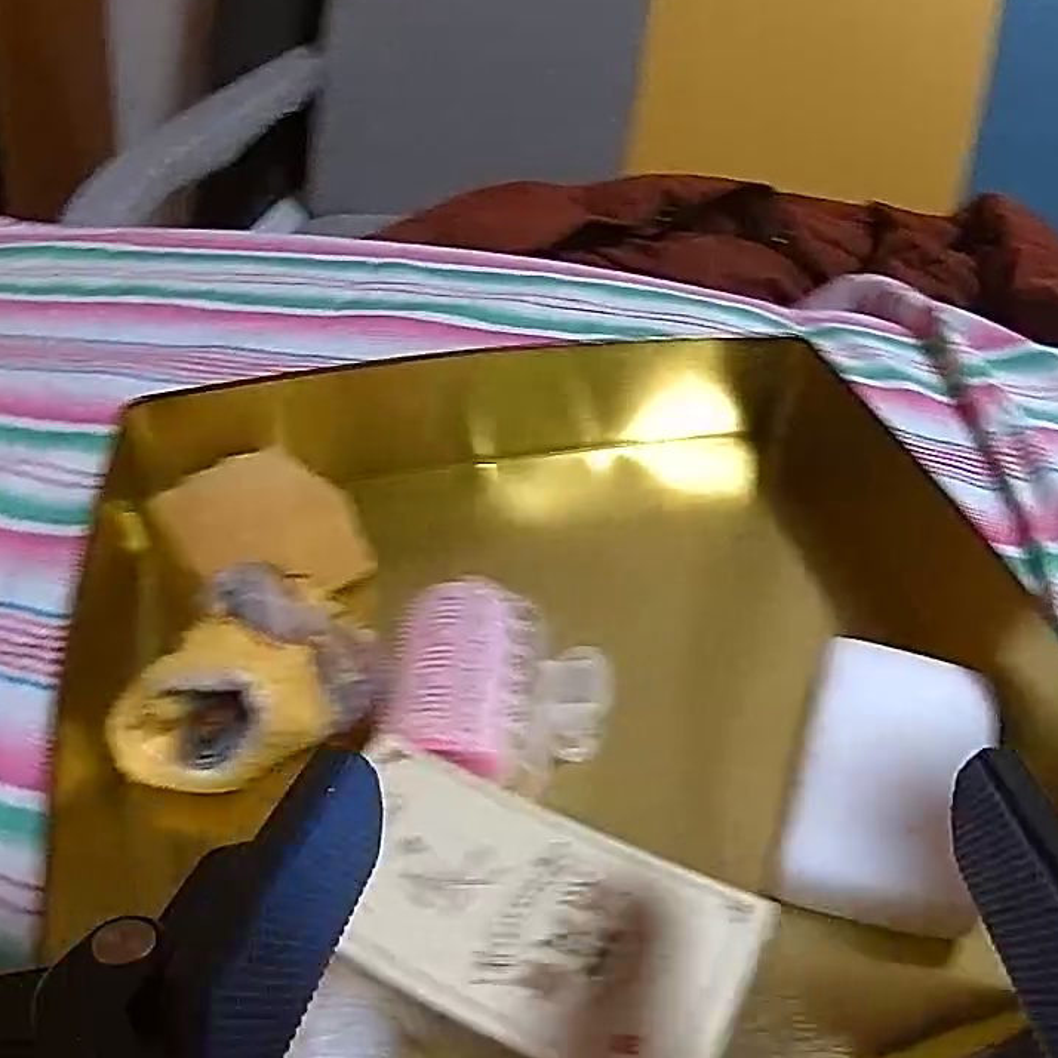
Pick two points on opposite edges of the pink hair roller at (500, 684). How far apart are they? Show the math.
True span ≈ 5.9 cm
Edge pixels: (391, 646), (591, 716)
Apparent span = sqrt((591 - 391)^2 + (716 - 646)^2) = 212 px
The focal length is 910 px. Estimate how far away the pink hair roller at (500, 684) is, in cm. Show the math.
Depth = focal length * true span / apparent span = 910 * 5.9 / 212 = 25.3 cm
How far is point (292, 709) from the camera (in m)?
0.21
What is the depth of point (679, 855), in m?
0.24
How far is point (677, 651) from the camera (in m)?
0.31
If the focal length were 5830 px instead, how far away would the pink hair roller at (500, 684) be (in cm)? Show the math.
Depth = focal length * true span / apparent span = 5830 * 5.9 / 212 = 162.2 cm
